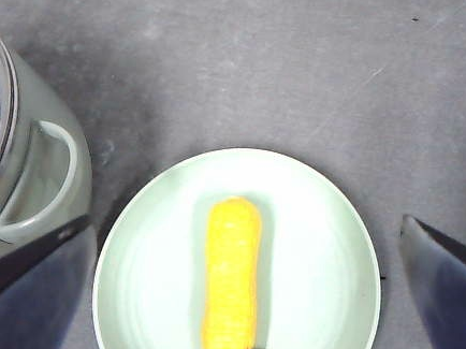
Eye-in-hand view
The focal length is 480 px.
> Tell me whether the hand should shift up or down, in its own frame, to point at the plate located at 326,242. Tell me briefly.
The gripper should go down.
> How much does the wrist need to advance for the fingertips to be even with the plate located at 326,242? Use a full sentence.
The axial distance from the jaws to the plate located at 326,242 is 0.194 m.
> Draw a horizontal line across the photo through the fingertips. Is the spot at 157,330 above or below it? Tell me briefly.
In the photo, the spot at 157,330 is below the fingertips.
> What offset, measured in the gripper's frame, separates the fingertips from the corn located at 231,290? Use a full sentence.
Expressed in the hand's own frame, the displacement to the corn located at 231,290 is 0.011 m left, 0.142 m down and 0.149 m forward.
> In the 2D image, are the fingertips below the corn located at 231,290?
No.
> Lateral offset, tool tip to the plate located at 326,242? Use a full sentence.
The lateral shift required before the jaws line up with the plate located at 326,242 is 0.060 m right.
